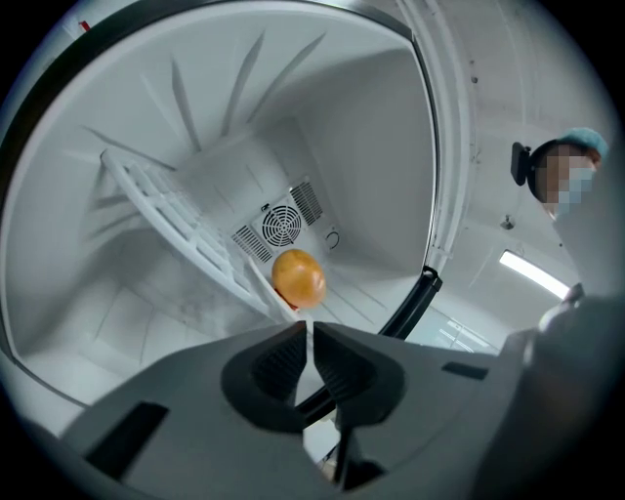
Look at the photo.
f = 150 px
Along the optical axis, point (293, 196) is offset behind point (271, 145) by six centimetres.
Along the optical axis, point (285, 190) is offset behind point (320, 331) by seventeen centimetres.
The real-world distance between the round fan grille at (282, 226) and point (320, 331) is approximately twenty-two centimetres.
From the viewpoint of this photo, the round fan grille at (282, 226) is twenty-eight centimetres away.
